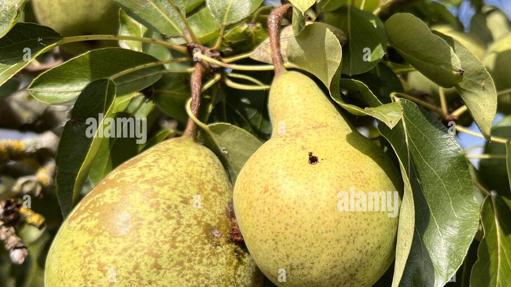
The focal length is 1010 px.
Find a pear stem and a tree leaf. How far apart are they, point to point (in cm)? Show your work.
Pear stem: pixel (195, 99), depth: about 39.9 cm
Tree leaf: pixel (429, 209), depth: about 37.6 cm
Offset across the image: about 10.2 cm
Depth offset = 39.9 - 37.6 = 2.3 cm
Total distance = sqrt(offset across the image^2 + depth offset^2) = sqrt(10.2^2 + 2.3^2) = 10.5 cm
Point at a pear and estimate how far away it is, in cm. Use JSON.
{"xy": [153, 268], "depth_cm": 35.4}
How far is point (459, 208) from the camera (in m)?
0.377
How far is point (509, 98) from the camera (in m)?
0.507
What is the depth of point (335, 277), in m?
0.352
